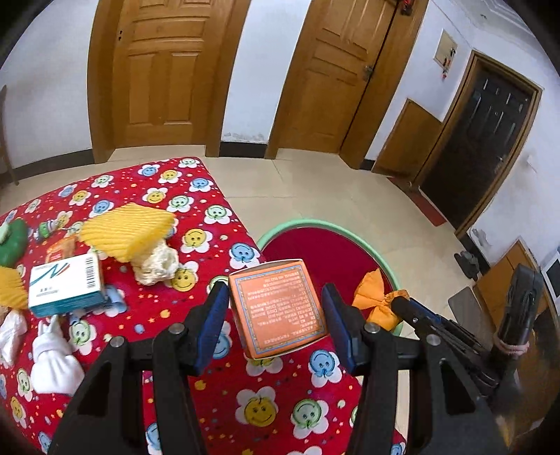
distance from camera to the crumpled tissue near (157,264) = 17cm
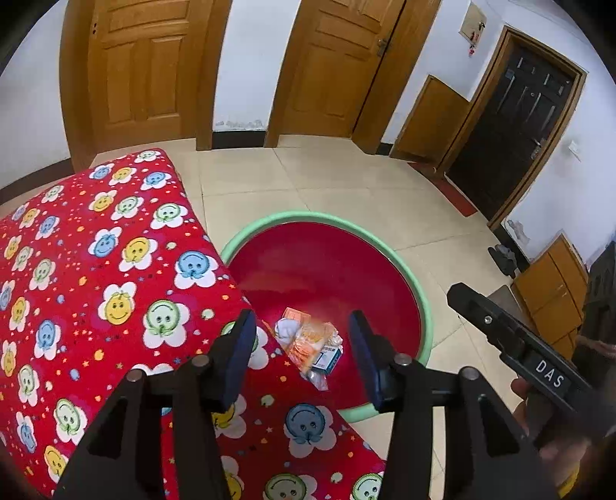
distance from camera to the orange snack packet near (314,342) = 39cm
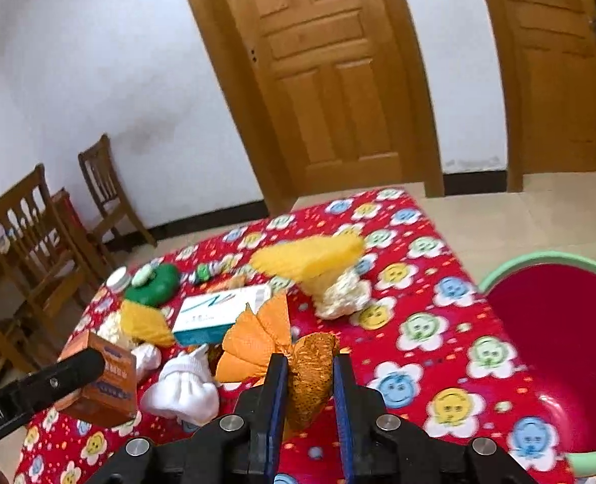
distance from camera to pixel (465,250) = 111cm
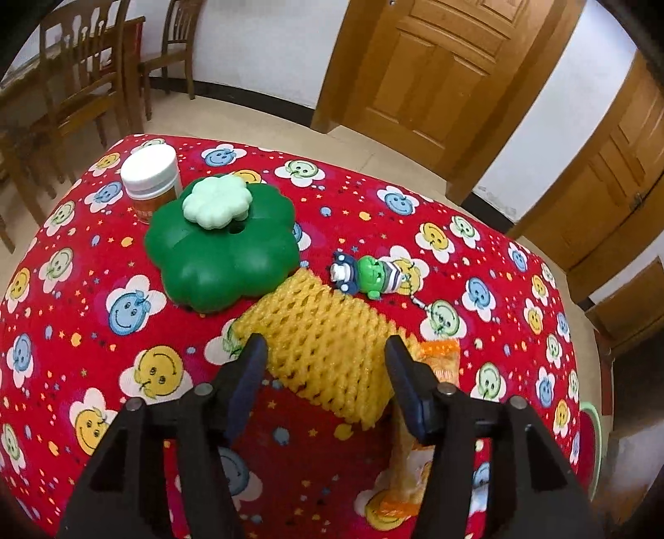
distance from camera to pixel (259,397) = 11cm
